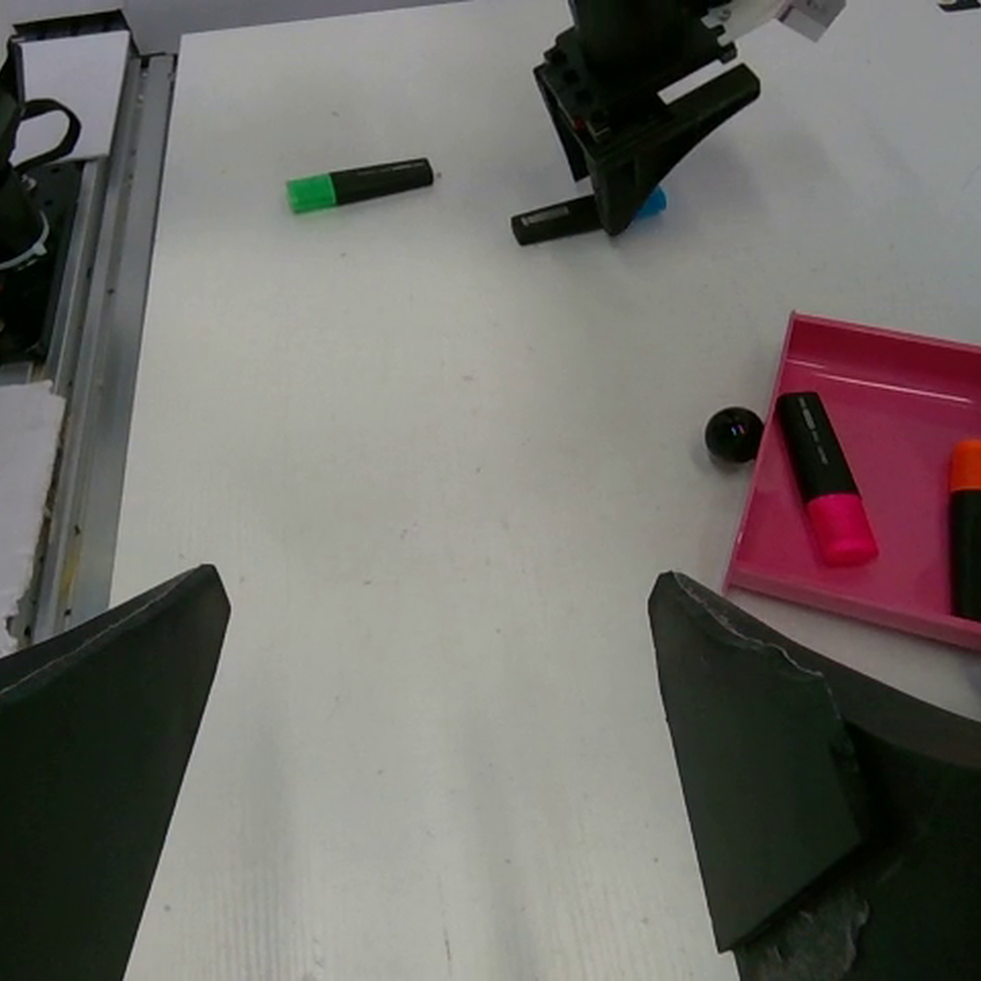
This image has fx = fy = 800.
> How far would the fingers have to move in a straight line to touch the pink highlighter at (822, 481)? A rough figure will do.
32 cm
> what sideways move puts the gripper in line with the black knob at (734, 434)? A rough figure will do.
right 14 cm
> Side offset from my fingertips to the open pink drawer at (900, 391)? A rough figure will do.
right 25 cm
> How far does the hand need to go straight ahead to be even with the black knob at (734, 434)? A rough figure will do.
21 cm
